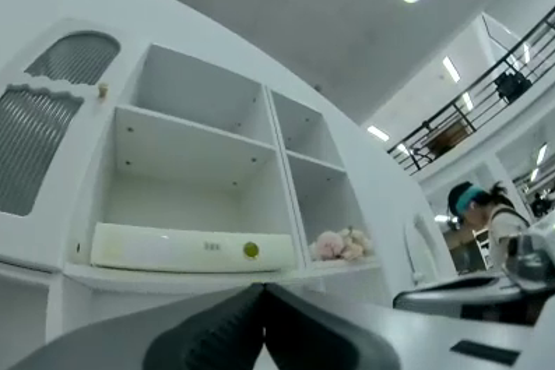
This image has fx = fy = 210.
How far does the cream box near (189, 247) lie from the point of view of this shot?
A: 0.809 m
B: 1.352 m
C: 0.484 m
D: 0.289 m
D
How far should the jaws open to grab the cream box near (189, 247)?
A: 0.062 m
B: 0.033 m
A
